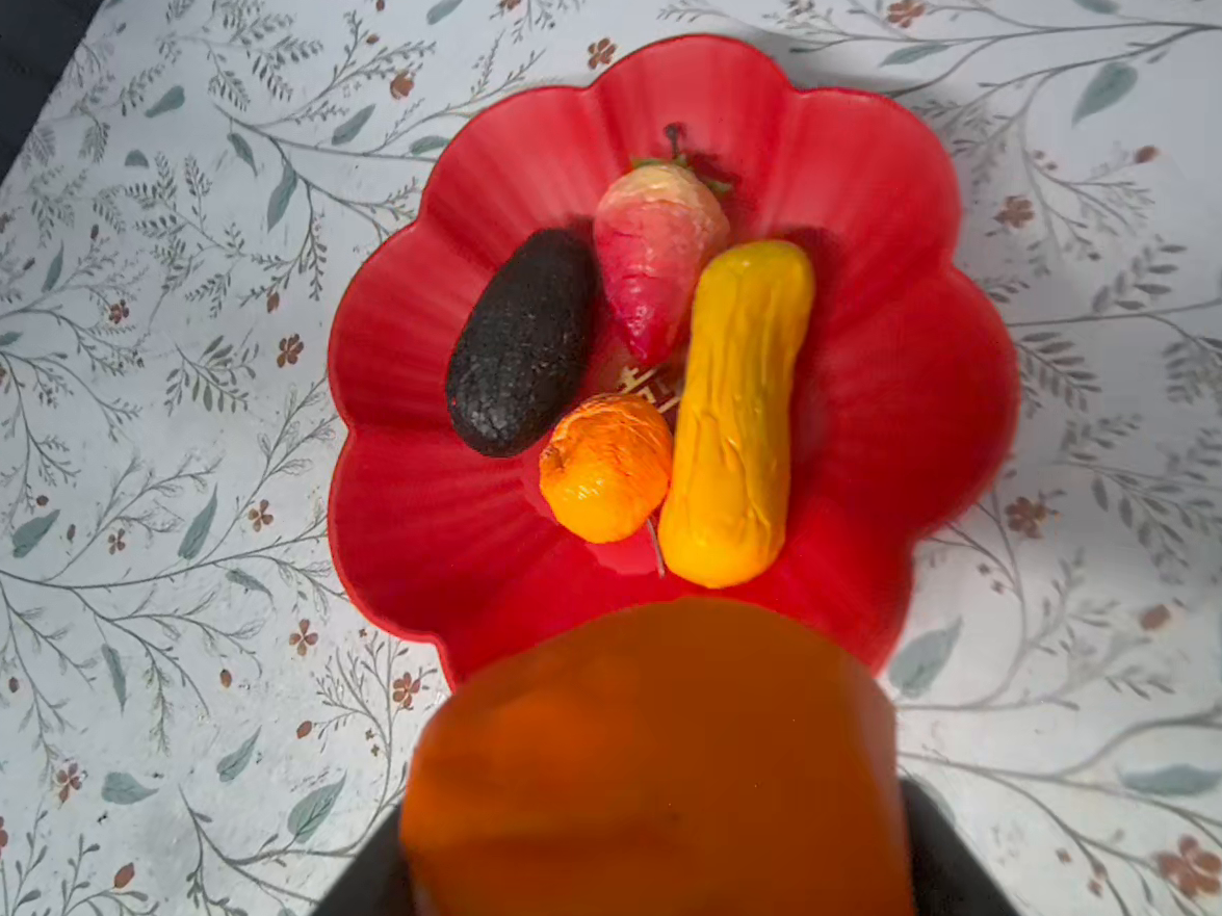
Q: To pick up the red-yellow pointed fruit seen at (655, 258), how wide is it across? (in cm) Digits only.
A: 4.3
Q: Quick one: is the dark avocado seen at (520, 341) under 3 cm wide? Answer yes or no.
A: No
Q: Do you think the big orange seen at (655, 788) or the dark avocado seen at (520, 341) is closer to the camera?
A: big orange
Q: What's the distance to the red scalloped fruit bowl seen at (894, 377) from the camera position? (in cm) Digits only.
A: 25.0
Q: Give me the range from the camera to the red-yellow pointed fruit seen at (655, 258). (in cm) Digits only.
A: 26.0
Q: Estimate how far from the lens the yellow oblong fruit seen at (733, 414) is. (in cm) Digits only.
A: 23.8
